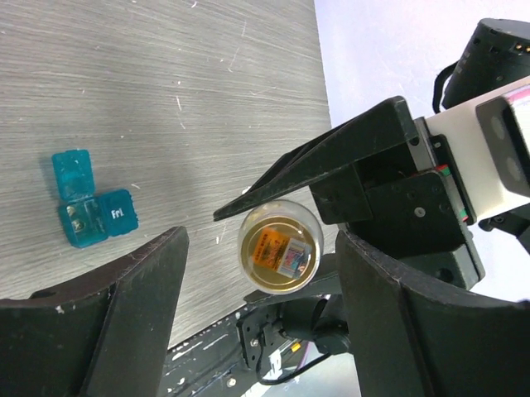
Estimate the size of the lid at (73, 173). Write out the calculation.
Actual size ≈ 4.0 cm
Edge pixels: (69, 150), (78, 199)
Apparent size = sqrt((78 - 69)^2 + (199 - 150)^2) = 50 px
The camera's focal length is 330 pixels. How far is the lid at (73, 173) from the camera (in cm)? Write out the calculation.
Distance from the camera = focal length * actual size / apparent size = 330 * 4.0 / 50 = 26.4 cm
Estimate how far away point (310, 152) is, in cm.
17.9
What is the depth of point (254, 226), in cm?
15.8
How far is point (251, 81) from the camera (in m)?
0.479
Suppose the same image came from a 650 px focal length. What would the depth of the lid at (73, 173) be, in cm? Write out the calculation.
Distance from the camera = focal length * actual size / apparent size = 650 * 4.0 / 50 = 52.0 cm
